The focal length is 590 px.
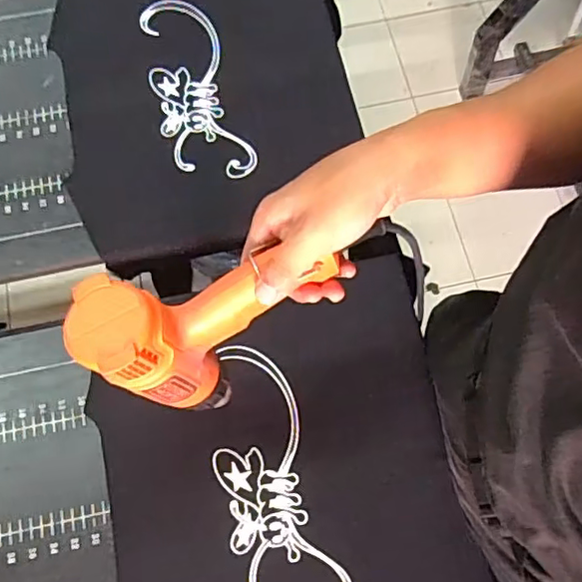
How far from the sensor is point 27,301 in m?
0.722

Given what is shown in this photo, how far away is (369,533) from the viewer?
21.47 inches

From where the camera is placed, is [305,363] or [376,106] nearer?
[305,363]

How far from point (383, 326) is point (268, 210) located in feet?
0.860

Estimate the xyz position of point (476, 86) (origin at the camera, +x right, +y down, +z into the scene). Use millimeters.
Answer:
(567, -614, 1844)

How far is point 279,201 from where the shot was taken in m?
0.396

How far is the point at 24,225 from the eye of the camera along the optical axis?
27.60 inches

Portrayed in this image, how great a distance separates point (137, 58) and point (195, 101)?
98 millimetres

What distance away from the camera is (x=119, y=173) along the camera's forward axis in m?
0.715

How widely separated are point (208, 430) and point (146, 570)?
0.468 ft

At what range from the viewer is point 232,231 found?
0.691 meters

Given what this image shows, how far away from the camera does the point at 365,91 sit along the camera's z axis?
7.131 ft

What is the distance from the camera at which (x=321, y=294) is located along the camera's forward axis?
0.422 meters

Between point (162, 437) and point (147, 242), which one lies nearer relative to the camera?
point (162, 437)

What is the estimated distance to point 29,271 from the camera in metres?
0.692

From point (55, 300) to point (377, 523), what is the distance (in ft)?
1.496

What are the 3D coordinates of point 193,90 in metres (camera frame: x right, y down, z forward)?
(-0.120, -0.245, 0.768)

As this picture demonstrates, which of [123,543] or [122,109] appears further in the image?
[122,109]

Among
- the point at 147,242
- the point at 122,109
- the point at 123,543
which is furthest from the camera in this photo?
the point at 122,109

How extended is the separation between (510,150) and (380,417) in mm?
294

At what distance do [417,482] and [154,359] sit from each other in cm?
31.2

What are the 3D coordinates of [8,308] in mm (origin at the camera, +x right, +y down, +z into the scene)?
(-335, 24, 719)

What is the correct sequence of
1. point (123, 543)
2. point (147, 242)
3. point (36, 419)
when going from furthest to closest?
point (147, 242)
point (36, 419)
point (123, 543)
